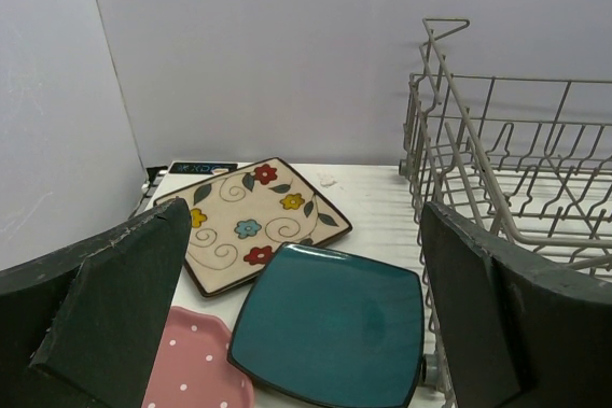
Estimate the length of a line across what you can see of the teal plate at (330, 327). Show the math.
Real size ≈ 18.6 cm
Edge pixels: (242, 306), (421, 351)
Apparent size = √((421 − 242)² + (351 − 306)²) = 185 px
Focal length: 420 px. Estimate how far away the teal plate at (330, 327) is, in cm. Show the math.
Depth = focal length × real size ÷ apparent size = 420 × 18.6 ÷ 185 = 42.2 cm
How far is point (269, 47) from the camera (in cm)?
60.9
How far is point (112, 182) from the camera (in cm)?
61.2
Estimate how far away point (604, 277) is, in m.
0.498
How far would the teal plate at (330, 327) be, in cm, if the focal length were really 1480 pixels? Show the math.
Depth = focal length × real size ÷ apparent size = 1480 × 18.6 ÷ 185 = 148.8 cm
